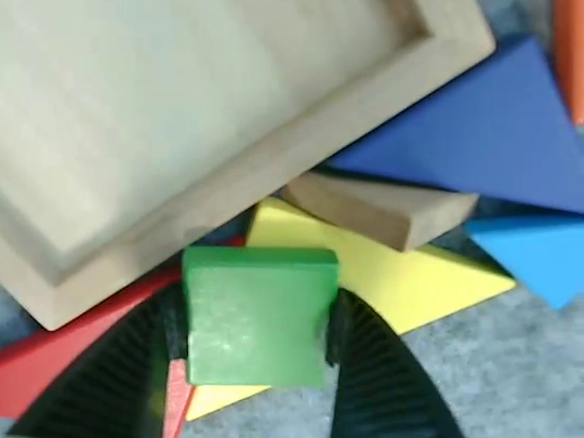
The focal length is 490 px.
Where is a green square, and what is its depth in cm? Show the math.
Pixel: (261, 296)
Endpoints: (186, 316), (328, 316)
Size in the image = 328 − 186 = 142 px
Physical size ≈ 3.2 cm
Distance from the camera = focal length × physical size ÷ size in the image = 490 × 3.2 ÷ 142 = 11.0 cm
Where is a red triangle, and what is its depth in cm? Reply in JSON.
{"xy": [23, 372], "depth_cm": 12.8}
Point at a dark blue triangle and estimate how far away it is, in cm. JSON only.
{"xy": [475, 134], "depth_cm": 10.1}
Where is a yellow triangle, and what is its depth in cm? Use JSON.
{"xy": [411, 276], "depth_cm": 11.9}
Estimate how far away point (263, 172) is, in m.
0.106
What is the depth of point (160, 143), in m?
0.110
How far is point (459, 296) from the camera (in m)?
0.121
